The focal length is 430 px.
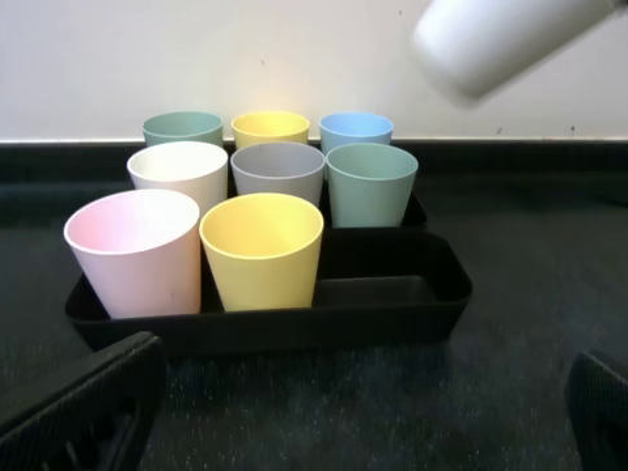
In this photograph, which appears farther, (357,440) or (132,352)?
(357,440)

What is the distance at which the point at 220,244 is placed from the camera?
277 millimetres

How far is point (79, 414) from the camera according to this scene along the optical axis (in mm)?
79

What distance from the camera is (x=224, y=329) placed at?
0.265m

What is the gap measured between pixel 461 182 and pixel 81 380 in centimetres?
49.2

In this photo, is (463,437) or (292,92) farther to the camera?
(292,92)

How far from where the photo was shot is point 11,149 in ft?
1.561

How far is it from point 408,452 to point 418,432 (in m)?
0.014

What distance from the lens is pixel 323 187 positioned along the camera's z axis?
0.365 metres

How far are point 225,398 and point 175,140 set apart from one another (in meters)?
0.219

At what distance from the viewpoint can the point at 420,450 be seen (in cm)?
22.7

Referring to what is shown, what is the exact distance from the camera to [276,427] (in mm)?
241

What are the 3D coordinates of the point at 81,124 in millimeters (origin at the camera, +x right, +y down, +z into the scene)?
(-249, -119, 474)

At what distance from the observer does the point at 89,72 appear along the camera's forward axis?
0.444 m

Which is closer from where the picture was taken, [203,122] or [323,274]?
[323,274]

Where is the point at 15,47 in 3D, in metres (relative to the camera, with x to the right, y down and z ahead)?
(-0.289, -0.182, 0.430)

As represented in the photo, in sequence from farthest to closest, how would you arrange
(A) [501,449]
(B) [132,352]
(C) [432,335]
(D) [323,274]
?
(D) [323,274]
(C) [432,335]
(A) [501,449]
(B) [132,352]

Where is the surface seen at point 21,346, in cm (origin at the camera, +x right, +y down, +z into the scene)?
(-19.6, 7.4, 29.7)

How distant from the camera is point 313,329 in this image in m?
0.272

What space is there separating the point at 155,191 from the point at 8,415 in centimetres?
23.6

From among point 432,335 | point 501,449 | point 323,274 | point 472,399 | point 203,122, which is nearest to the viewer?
point 501,449

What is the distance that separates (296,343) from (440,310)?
9.6cm

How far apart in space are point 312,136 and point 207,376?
0.300 metres
